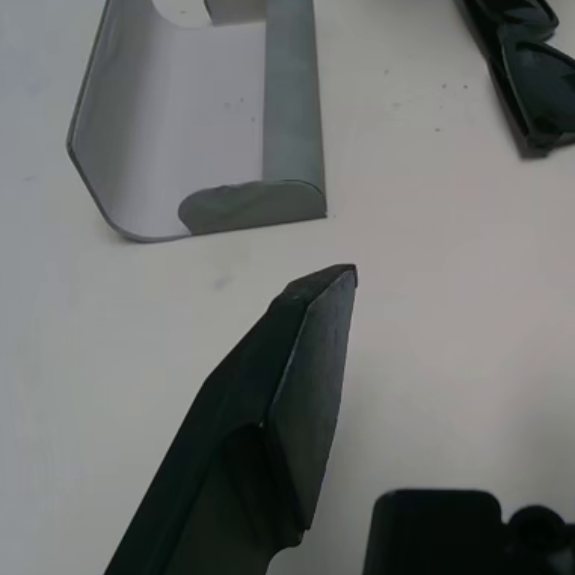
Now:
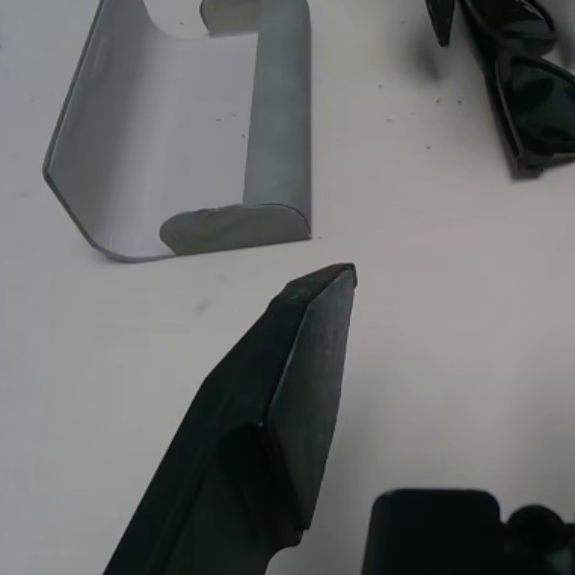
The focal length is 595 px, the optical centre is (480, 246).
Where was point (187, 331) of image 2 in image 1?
[209, 306]
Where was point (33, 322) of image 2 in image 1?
[51, 300]
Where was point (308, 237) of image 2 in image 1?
[324, 215]
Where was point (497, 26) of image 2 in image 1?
[499, 11]
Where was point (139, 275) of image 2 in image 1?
[156, 254]
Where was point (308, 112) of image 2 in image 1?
[318, 96]
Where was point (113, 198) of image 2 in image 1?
[128, 178]
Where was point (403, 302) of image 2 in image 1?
[422, 275]
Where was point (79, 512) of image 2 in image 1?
[110, 481]
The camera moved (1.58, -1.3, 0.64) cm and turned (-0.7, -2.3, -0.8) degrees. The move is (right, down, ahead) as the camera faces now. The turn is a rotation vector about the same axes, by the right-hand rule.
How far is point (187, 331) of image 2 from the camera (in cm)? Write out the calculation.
Same point in image 1: (209, 306)
Lens distortion: small
Corrected for the turn = (209, 306) rotated by (0.7, 2.3, 0.8) degrees = (237, 294)
Parallax in x = 237 − 187 = 50 px
Pixels from centre = 237 − 480 = -243 px
Depth = (focal length × move right − pixels from centre × move ahead) ÷ parallax = (595 × 1.58 − (-243) × 0.64) ÷ 50 = (940.1 − (-155.52)) ÷ 50 = 1095.62 ÷ 50 = 21.9 cm
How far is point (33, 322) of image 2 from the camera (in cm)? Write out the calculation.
Same point in image 1: (51, 300)
Lens distortion: too large to triangulate
Depth by eye ≈ 22.2 cm
